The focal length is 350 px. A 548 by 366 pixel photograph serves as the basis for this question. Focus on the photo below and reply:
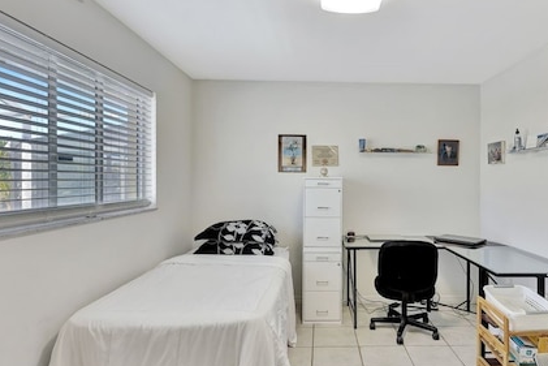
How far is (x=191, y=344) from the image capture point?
190 cm

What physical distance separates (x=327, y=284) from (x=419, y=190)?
1.50 m

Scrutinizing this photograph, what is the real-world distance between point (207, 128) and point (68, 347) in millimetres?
2588

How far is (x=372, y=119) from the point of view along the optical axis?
12.7 feet

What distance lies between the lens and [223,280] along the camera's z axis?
259 cm

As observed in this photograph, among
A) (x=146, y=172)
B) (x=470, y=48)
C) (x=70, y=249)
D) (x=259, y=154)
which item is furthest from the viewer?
(x=259, y=154)

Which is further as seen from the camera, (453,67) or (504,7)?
(453,67)

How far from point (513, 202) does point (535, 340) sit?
63.4 inches

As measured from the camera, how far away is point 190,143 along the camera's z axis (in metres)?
4.04

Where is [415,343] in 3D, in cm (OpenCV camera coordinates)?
(125, 140, 293)

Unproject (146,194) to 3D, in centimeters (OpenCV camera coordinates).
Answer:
(-105, 10, 321)

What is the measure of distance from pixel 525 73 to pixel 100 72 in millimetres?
3353

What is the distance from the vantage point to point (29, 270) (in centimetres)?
187

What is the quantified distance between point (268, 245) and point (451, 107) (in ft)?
8.37

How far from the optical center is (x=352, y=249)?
3467mm

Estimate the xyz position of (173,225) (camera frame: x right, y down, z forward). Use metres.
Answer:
(-0.94, 0.42, 3.62)

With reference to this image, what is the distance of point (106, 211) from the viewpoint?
8.34ft

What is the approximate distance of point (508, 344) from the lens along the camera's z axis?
1.82 metres

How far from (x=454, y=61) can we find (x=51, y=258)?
10.9 feet

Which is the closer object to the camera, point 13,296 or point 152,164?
point 13,296

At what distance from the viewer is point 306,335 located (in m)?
3.25

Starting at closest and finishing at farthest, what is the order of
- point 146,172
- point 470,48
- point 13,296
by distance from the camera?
1. point 13,296
2. point 470,48
3. point 146,172

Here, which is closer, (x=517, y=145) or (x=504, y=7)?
(x=504, y=7)
